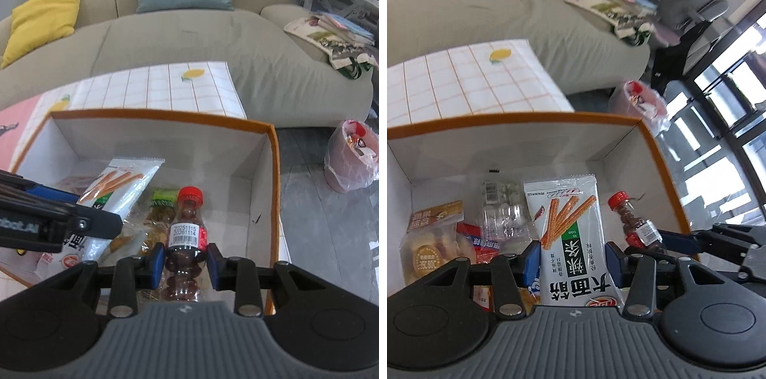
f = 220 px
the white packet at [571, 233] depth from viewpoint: 14.9 cm
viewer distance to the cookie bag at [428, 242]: 15.8 cm
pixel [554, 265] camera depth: 13.9 cm
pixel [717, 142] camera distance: 169.1 cm
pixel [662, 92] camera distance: 113.9 cm
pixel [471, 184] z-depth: 24.9 cm
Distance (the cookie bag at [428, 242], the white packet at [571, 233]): 13.1 cm
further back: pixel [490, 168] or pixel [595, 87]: Pixel [595, 87]
